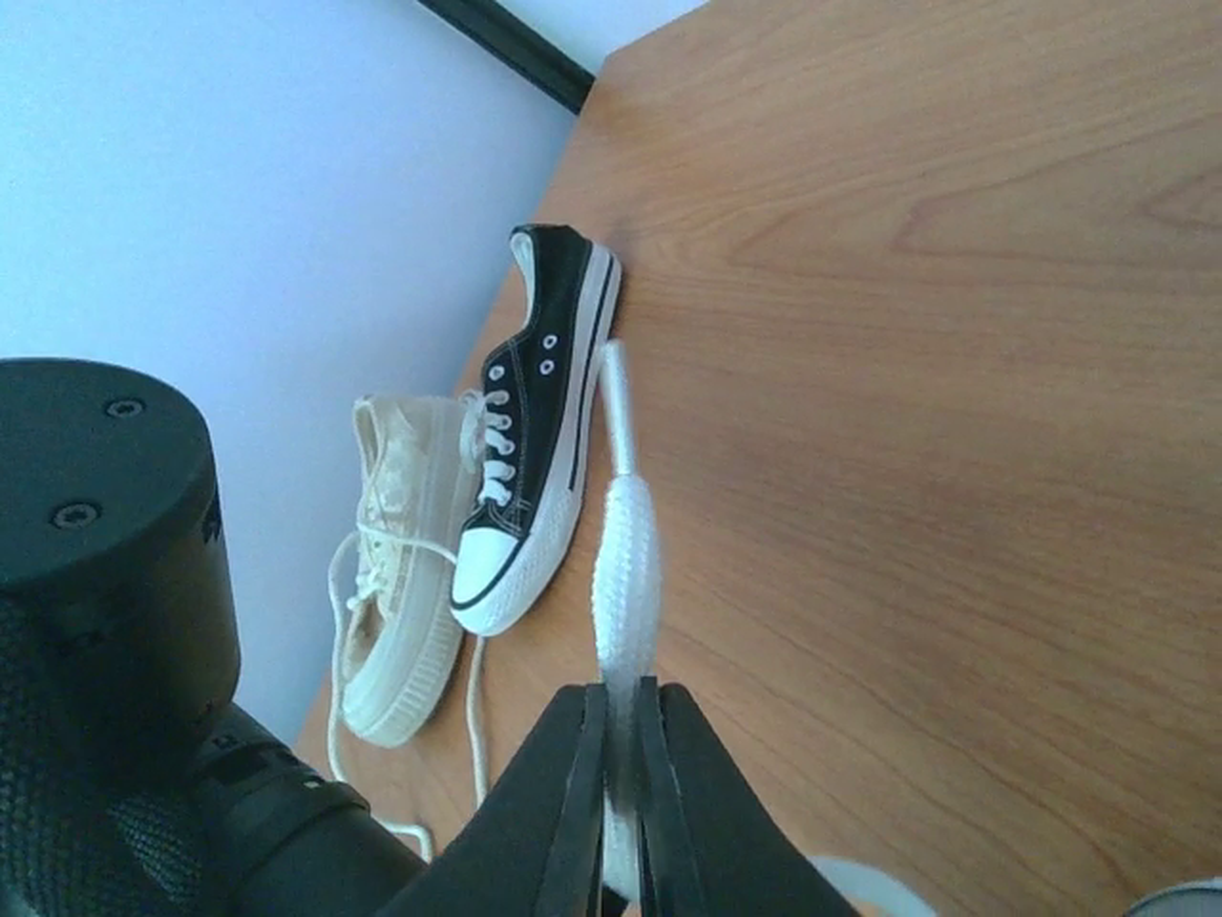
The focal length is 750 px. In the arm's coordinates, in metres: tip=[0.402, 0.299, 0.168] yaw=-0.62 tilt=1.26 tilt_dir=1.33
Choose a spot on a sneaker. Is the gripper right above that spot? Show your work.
Sneaker: at (541, 373)
Where the gripper would land: (1128, 857)
Error right in the picture ≈ -0.207 m
Error up in the picture ≈ 0.273 m
Picture right, in the arm's axes = (cos(yaw), sin(yaw)) = (cos(-0.62), sin(-0.62)) = (0.814, -0.581)
Picture up, in the arm's axes = (-sin(yaw), cos(yaw)) = (0.581, 0.814)
Move = error right × picture right + error up × picture up = -0.207 × (0.814, -0.581) + 0.273 × (0.581, 0.814) = (-0.010, 0.342) m
New position = tip + move = (0.402, 0.299) + (-0.010, 0.342) = (0.392, 0.641) m
Distance to move = √((-0.010)² + 0.342²) = 0.342 m
Lined up (within 0.02 m)? 0.342 ≥ 0.02, so no
